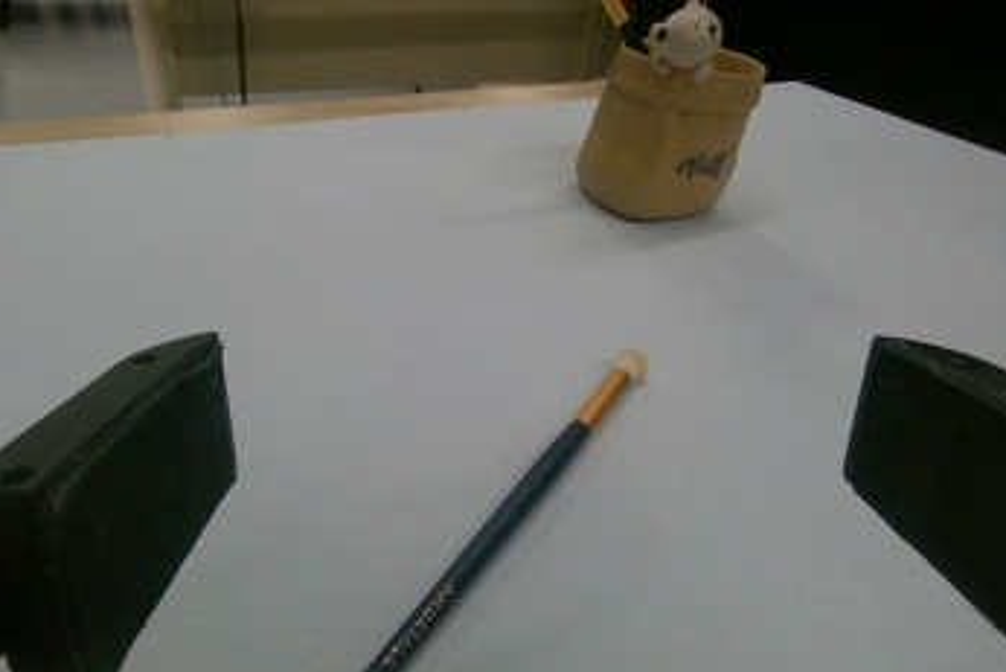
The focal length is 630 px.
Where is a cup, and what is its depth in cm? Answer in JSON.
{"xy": [661, 149], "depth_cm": 31.1}
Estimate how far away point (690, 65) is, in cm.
28.6
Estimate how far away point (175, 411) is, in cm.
7.6
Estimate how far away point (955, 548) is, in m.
0.078
